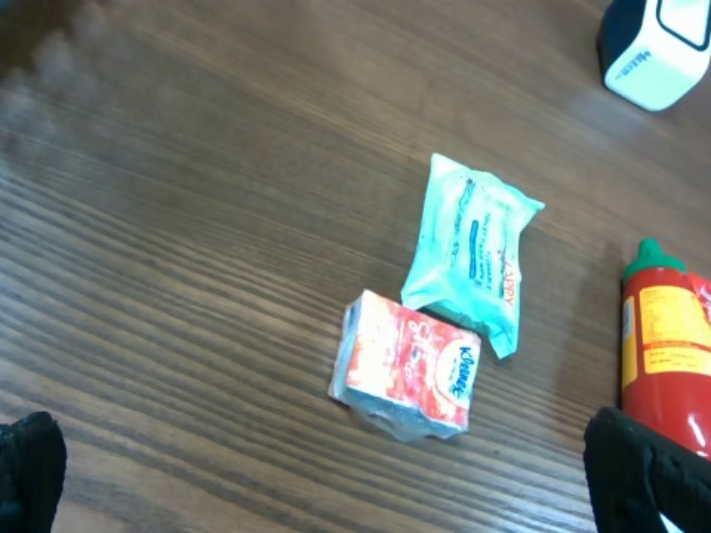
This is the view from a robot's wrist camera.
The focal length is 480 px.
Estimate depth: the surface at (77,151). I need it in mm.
It's 245 mm away.

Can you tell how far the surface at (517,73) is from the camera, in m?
It's 0.46 m away.

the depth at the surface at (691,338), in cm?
Its depth is about 31 cm.

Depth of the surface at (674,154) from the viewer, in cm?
Depth: 52 cm.

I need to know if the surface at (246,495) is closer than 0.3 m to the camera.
Yes

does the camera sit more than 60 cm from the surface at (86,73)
No

